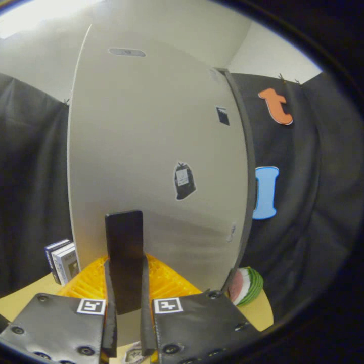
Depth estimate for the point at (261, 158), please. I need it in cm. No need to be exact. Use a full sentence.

From the look of it, the point at (261, 158) is 78 centimetres from the camera.

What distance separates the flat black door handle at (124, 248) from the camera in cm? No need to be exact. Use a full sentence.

The flat black door handle at (124, 248) appears at a camera distance of 12 centimetres.

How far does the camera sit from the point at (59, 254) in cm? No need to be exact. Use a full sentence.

From where the picture was taken, the point at (59, 254) is about 45 centimetres away.

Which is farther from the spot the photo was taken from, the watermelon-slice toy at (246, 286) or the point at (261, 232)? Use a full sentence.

Of the watermelon-slice toy at (246, 286) and the point at (261, 232), the more distant from the viewpoint is the point at (261, 232).

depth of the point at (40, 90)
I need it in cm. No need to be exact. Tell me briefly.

The depth of the point at (40, 90) is 60 centimetres.

